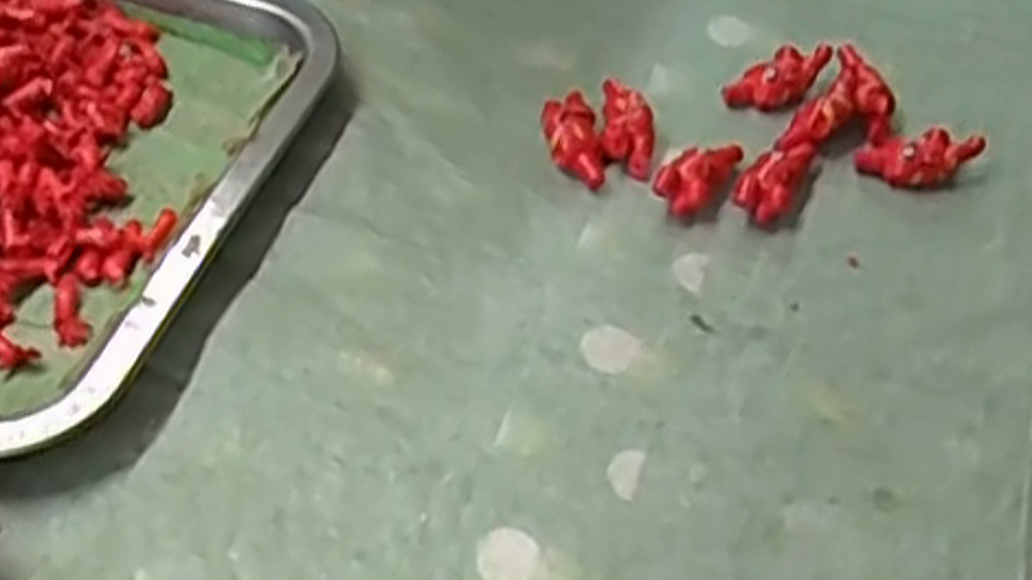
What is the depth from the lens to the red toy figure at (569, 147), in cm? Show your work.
Edge pixels: (569, 92), (594, 191)
True size parallel to the image plane: about 3.5 cm
Size in pixels = sqrt((594 - 569)^2 + (191 - 92)^2) = 102 px
Focal length: about 1320 px
Depth = focal length * true size / size in pixels = 1320 * 3.5 / 102 = 45.3 cm
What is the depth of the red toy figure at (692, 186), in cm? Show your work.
Edge pixels: (653, 178), (733, 178)
True size parallel to the image plane: about 2.7 cm
Size in pixels = 733 - 653 = 80 px
Depth = focal length * true size / size in pixels = 1320 * 2.7 / 80 = 44.6 cm
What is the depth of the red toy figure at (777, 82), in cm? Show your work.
Edge pixels: (731, 108), (831, 45)
True size parallel to the image plane: about 4.3 cm
Size in pixels = sqrt((831 - 731)^2 + (108 - 45)^2) = 118 px
Depth = focal length * true size / size in pixels = 1320 * 4.3 / 118 = 48.1 cm
